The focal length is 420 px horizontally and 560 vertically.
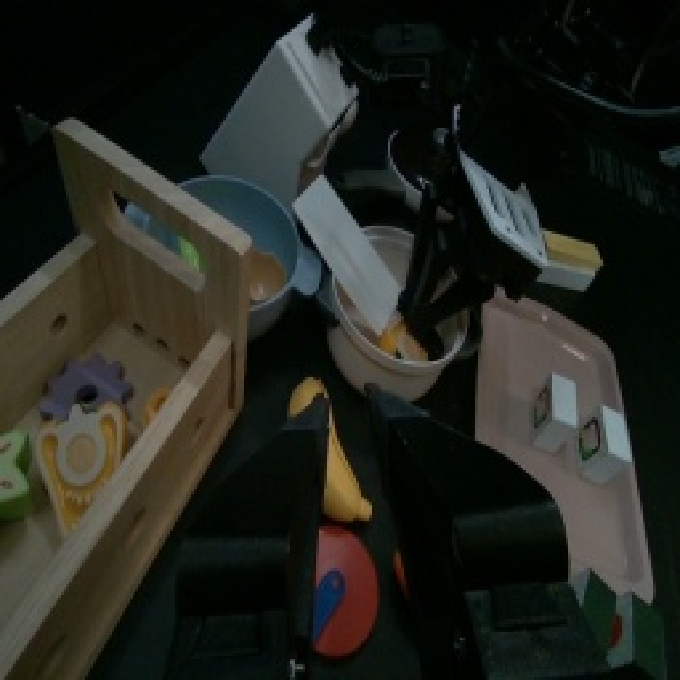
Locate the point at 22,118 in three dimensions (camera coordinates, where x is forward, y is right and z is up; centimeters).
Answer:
(36.6, -28.3, 15.0)

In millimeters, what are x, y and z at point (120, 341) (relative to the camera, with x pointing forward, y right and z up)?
(300, -159, 1)

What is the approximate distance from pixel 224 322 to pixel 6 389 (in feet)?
0.417

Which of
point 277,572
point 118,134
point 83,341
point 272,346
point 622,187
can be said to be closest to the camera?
point 277,572

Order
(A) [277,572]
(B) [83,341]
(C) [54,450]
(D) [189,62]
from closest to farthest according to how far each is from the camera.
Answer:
(A) [277,572] < (C) [54,450] < (B) [83,341] < (D) [189,62]

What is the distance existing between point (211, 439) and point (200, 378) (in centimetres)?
5.6

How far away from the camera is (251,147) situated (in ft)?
1.223

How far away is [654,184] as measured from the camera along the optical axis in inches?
26.01

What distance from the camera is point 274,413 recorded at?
0.314 metres

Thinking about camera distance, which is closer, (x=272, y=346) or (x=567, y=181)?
(x=272, y=346)

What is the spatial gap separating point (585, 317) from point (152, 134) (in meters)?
0.489

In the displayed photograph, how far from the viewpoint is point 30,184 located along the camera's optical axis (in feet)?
1.191

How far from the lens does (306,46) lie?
0.343 meters

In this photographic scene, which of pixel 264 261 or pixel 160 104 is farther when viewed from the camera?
pixel 160 104

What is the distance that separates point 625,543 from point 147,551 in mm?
348

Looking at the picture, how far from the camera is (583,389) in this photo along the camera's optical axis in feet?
1.315

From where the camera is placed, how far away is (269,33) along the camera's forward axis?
59.9 centimetres

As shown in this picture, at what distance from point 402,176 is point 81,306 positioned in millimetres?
330

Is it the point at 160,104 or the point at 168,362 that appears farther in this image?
the point at 160,104

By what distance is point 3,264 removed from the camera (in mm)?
320

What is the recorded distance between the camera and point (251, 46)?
22.33 inches

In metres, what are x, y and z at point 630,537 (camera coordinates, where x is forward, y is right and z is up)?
(0.325, 0.228, -0.115)

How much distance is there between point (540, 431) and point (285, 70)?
0.989ft
